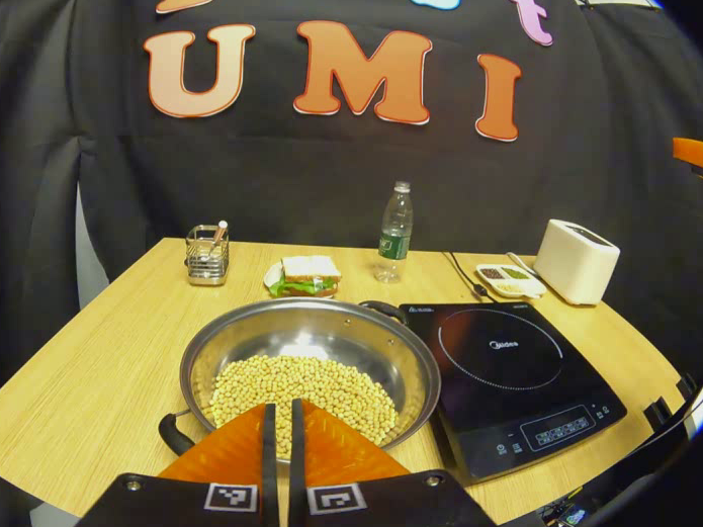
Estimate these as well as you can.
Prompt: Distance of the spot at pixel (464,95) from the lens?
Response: approximately 73.5 centimetres

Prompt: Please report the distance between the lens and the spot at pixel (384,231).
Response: approximately 63.0 centimetres

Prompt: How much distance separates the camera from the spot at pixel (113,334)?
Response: approximately 36.6 centimetres

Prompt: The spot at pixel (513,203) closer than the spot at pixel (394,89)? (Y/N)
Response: N

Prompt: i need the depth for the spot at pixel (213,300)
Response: approximately 52.0 centimetres

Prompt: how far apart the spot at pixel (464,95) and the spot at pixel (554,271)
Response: approximately 56.5 centimetres

